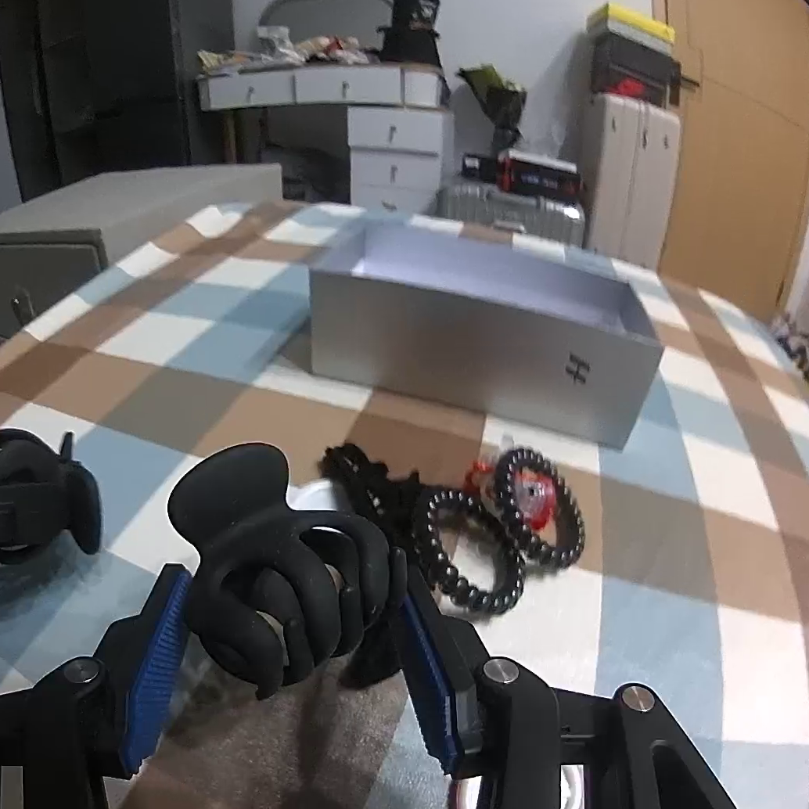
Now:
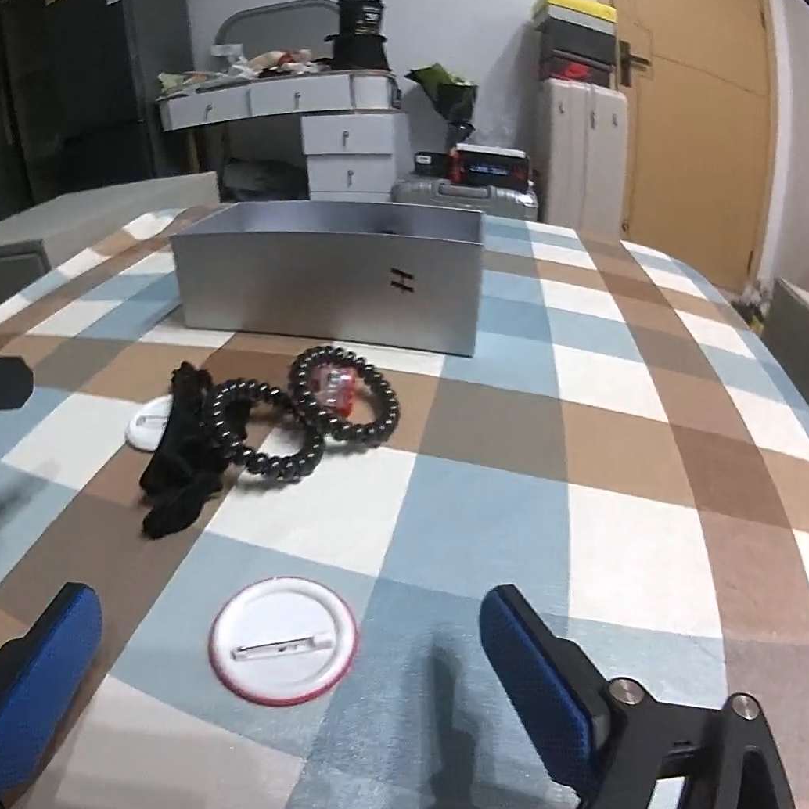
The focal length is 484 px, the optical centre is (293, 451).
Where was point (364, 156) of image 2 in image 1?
[410, 153]
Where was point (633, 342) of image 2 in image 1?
[740, 429]
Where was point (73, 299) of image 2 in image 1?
[147, 309]
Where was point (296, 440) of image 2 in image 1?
[487, 557]
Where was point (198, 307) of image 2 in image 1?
[329, 354]
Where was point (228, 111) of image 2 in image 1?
[271, 95]
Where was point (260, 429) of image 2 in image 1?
[447, 537]
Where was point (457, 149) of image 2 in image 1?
[508, 156]
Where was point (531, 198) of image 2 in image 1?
[579, 213]
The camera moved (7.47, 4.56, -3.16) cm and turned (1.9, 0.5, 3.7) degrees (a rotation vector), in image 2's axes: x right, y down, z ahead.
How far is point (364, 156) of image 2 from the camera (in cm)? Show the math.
Match in image 1: (410, 153)
Lens distortion: too large to triangulate
Depth by eye ~ 148.1 cm
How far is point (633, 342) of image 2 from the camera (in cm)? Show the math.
Match in image 1: (740, 429)
Lens distortion: too large to triangulate
Depth by eye ~ 25.5 cm
